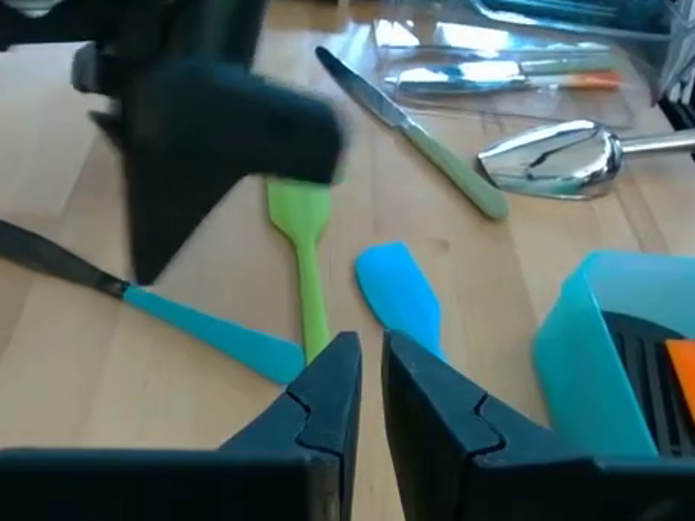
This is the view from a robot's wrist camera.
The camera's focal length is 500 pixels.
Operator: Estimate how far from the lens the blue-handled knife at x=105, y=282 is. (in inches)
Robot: 10 in, roughly.
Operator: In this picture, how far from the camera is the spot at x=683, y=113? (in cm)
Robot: Approximately 47 cm.
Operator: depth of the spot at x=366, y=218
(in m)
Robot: Depth: 0.32 m.
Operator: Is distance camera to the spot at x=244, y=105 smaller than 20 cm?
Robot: yep
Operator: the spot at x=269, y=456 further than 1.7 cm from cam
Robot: yep
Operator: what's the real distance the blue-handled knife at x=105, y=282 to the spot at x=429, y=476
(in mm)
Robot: Somewhere around 232 mm.
